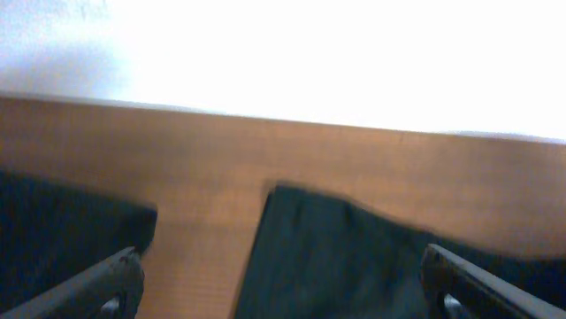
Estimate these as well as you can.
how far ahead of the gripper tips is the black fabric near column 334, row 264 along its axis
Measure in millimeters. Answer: 140 millimetres
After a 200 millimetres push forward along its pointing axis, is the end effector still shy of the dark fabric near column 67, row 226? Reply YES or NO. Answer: NO
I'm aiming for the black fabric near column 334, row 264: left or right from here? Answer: Right
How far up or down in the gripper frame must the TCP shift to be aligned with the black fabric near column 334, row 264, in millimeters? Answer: Down by 147 millimetres
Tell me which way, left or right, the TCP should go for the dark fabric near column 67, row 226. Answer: Left
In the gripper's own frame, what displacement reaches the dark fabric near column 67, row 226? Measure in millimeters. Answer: Left by 155 millimetres, down by 61 millimetres, forward by 92 millimetres
